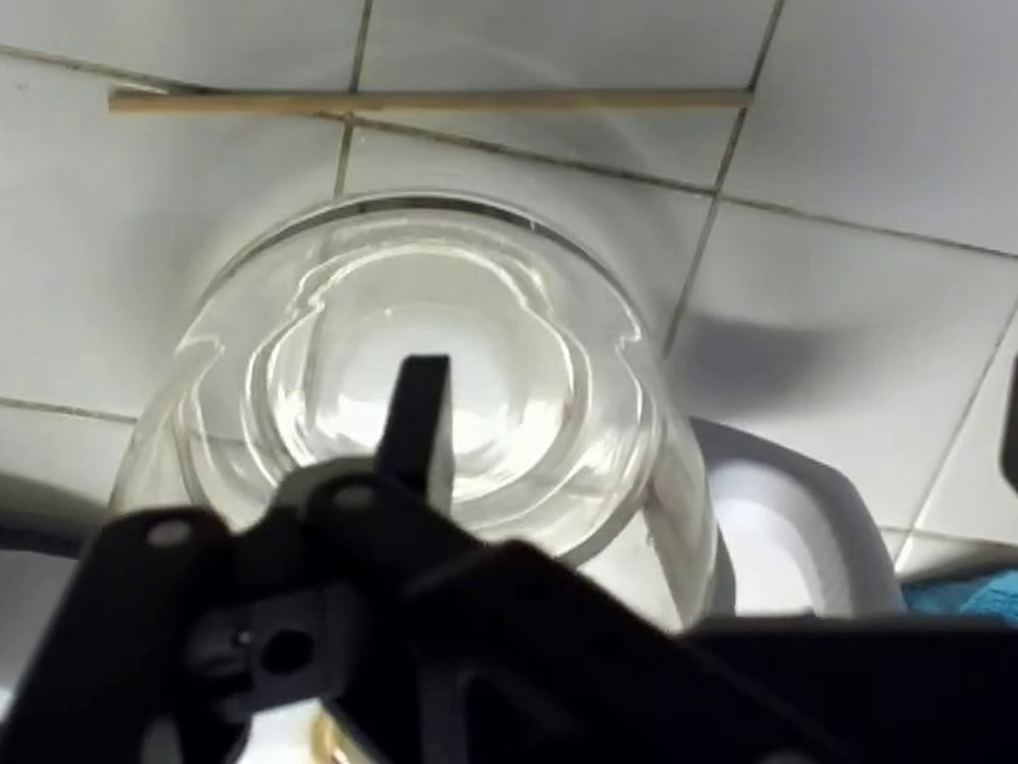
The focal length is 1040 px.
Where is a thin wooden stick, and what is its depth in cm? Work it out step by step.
Position in the image: (434, 101)
Edges: (109, 103), (750, 103)
Size in the image = 750 - 109 = 641 px
Real size: about 18.0 cm
Depth = focal length * real size / size in the image = 1040 * 18.0 / 641 = 29.2 cm
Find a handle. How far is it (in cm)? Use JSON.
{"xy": [806, 539], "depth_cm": 29.8}
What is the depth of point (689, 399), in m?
0.345
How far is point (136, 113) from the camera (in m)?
0.288
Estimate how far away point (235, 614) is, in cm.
10.9
